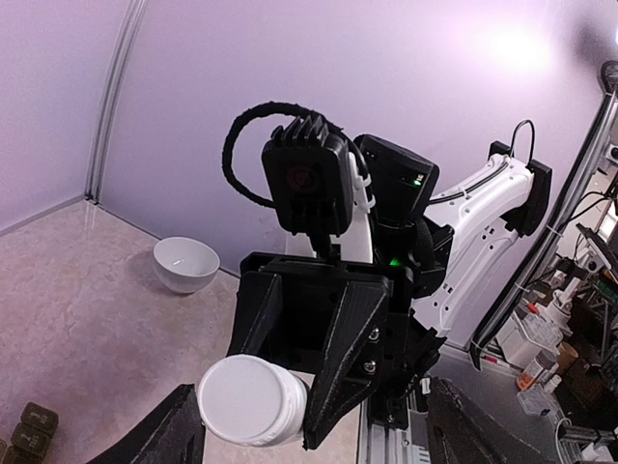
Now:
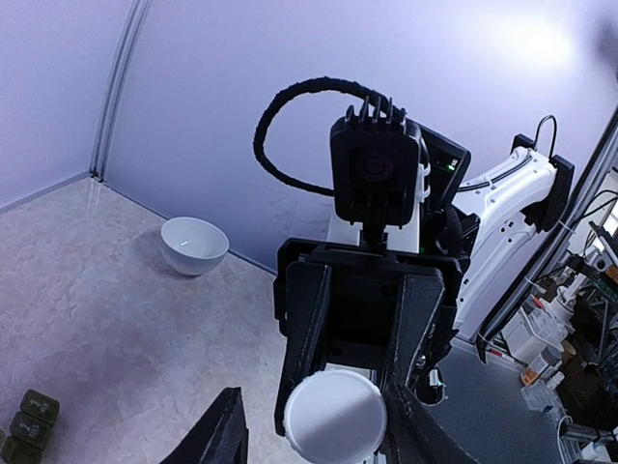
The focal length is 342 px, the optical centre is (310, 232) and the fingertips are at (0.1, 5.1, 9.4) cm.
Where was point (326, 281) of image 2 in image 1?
[274, 288]
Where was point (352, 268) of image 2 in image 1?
[301, 277]
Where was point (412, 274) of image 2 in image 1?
[356, 280]
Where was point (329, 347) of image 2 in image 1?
[291, 355]
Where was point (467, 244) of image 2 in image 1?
[442, 255]
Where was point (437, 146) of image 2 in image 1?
[401, 163]
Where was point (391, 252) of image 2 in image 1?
[343, 263]
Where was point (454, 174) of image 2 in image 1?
[421, 189]
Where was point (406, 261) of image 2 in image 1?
[357, 270]
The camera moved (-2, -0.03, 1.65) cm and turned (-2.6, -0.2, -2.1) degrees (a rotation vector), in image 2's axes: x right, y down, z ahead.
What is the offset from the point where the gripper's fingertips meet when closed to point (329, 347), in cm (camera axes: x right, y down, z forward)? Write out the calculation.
Same point in image 1: (291, 355)
Lens distortion: small
Corrected for the turn = (291, 355) rotated by (2.6, 0.2, 2.1) degrees = (288, 337)
Shift in x = 288 − 329 = -41 px
Pixels from centre = 288 − 310 = -22 px
Depth = (focal length × move right − pixels from centre × move ahead) ÷ shift = (342 × (-2) − (-22) × 1.65) ÷ (-41) = (-684 − (-36.3)) ÷ (-41) = -647.7 ÷ (-41) = 15.8 cm
Right of the camera ≈ 0.9 cm
Down from the camera ≈ 5.5 cm
Offset = (right, down, depth) − fingertips = (0.9, 5.5, 15.8) − (0.1, 5.1, 9.4) = (0.8, 0.4, 6.4) cm
Between the fingers? no
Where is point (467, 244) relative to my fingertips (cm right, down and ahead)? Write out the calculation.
Same point in image 1: (442, 255)
Lens distortion: too large to triangulate
Depth ≈ 27.7 cm
Right of the camera ≈ 13.8 cm
Down from the camera ≈ 1.0 cm
Offset = (right, down, depth) − fingertips = (13.8, 1.0, 27.7) − (0.1, 5.1, 9.4) = (13.7, -4.1, 18.3) cm
Between the fingers? no
